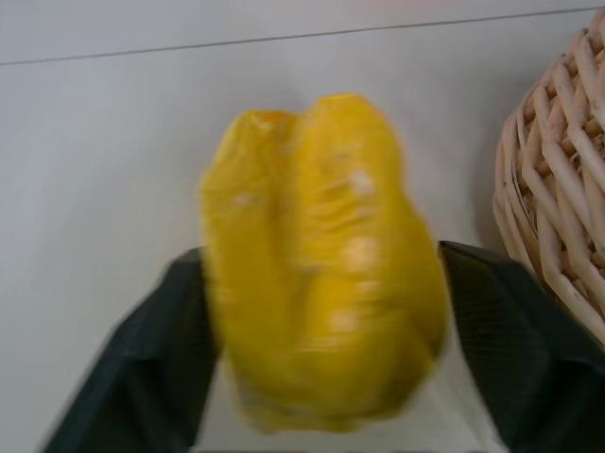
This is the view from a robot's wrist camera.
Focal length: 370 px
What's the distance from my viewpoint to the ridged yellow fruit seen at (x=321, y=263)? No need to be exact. 70 mm
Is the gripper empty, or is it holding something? Holding something
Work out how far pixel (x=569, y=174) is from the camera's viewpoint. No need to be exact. 95 mm
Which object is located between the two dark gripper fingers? The ridged yellow object
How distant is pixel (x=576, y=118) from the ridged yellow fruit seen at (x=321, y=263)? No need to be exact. 82 mm
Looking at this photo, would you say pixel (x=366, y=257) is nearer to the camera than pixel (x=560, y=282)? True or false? True
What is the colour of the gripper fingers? Black
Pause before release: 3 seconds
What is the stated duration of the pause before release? 3 seconds
